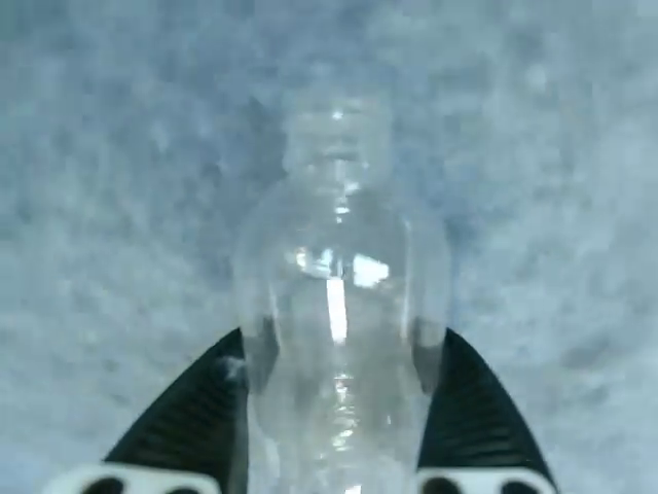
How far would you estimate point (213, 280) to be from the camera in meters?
0.12

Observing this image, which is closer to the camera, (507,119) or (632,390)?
(507,119)

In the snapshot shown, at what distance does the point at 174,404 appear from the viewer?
3.53 inches

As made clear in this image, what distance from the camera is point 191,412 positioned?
0.09 metres

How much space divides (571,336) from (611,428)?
1.38 inches

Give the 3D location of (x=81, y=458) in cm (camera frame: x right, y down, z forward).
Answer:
(-10.1, 8.2, 18.1)

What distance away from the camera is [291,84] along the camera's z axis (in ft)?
0.31

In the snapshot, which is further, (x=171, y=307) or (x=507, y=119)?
(x=171, y=307)

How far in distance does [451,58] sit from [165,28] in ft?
0.18

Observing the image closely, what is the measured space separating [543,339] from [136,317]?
0.11 metres

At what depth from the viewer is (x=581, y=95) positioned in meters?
0.09

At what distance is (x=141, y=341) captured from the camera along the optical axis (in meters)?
0.14

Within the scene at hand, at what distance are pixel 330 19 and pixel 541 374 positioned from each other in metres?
0.10

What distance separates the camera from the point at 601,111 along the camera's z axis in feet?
0.28

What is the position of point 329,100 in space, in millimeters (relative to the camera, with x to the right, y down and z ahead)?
(-2, -30, 94)

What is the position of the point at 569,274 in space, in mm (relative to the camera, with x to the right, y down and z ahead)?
(51, 6, 104)

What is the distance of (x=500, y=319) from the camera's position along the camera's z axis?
0.374 ft

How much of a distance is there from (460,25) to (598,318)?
0.07 meters

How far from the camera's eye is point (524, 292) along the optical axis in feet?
0.36
